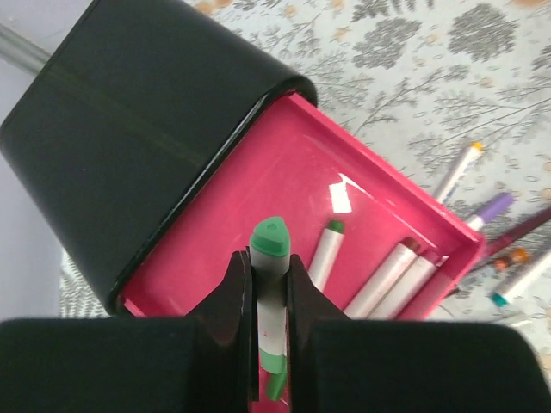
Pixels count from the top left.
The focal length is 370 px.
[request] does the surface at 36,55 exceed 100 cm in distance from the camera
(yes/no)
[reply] no
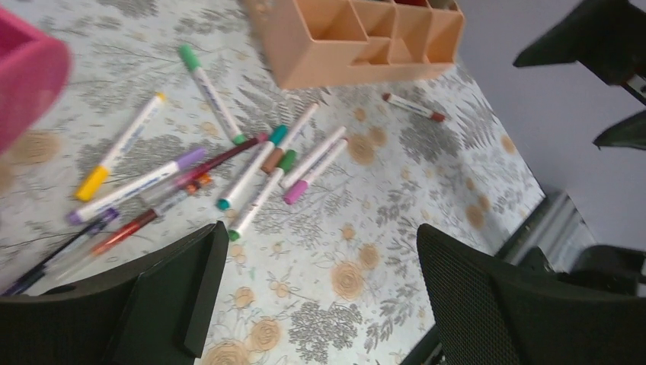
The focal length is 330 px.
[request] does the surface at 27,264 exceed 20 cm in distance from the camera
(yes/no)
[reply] yes
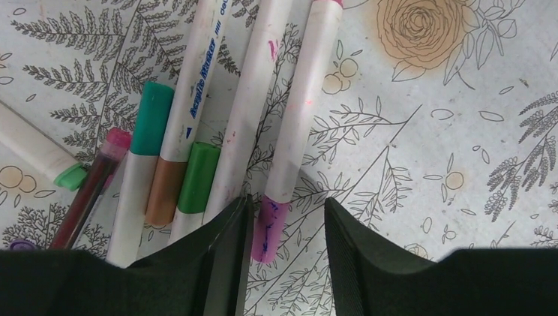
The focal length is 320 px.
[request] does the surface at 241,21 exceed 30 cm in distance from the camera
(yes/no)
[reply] no
